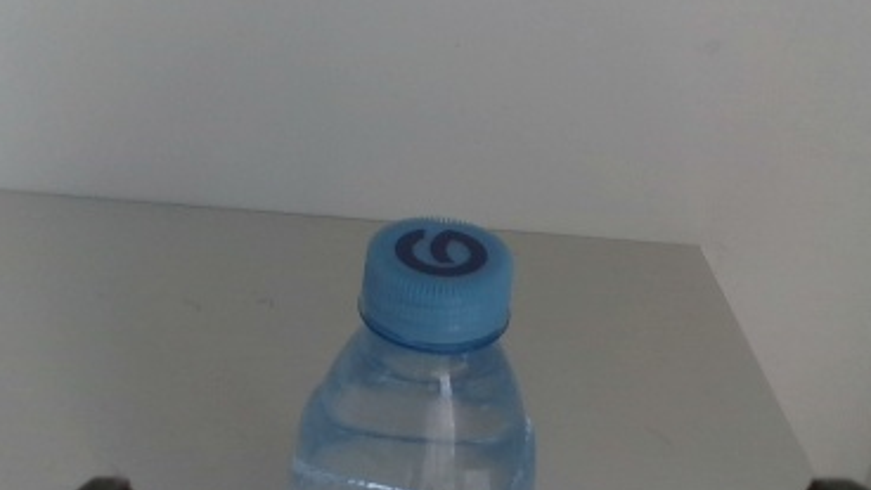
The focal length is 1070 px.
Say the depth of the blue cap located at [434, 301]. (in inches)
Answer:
Around 8.2 in
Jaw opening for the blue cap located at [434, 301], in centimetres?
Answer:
Around 2.9 cm
